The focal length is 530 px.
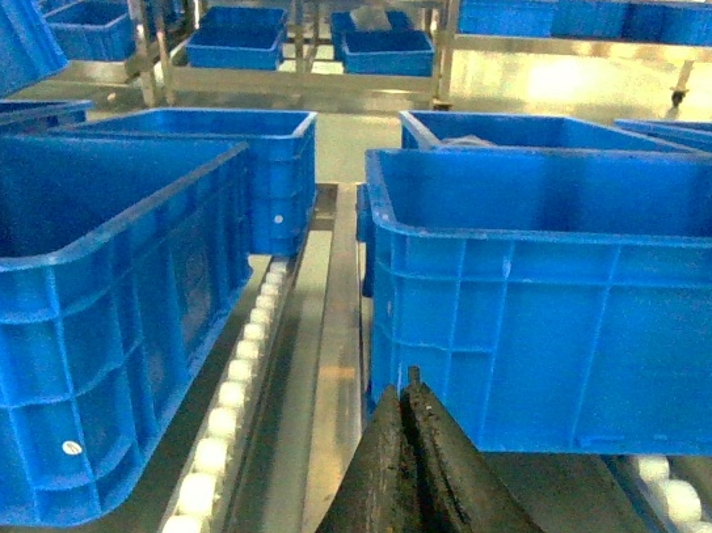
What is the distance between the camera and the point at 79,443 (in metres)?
0.281

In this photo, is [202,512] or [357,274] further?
[357,274]

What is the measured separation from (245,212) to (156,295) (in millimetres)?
285

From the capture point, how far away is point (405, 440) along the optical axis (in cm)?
8.1

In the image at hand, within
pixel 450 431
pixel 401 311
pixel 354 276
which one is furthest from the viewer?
pixel 354 276

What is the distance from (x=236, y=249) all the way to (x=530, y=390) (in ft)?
1.218

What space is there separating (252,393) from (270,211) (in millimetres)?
312

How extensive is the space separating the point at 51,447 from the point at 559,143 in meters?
1.003

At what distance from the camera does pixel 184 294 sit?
1.417 ft

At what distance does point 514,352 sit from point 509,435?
0.216 ft

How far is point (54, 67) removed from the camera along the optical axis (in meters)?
0.938

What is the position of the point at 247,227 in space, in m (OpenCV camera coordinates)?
(-0.137, -0.049, 0.672)

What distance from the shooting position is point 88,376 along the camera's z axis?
0.921ft

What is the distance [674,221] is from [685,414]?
0.375 metres

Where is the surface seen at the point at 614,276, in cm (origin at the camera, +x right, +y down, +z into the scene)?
(15.2, 0.6, 30.9)

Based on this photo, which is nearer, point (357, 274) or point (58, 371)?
point (58, 371)

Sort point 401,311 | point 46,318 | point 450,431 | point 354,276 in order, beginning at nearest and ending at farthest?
point 450,431 < point 46,318 < point 401,311 < point 354,276

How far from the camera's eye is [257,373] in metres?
0.486

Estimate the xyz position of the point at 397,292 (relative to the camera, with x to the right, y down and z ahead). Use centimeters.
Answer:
(2.5, 1.6, 31.3)

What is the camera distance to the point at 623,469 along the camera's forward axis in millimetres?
375

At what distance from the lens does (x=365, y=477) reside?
0.073 meters

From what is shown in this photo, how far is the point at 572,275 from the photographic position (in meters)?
0.308

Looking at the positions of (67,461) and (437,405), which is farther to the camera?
(67,461)
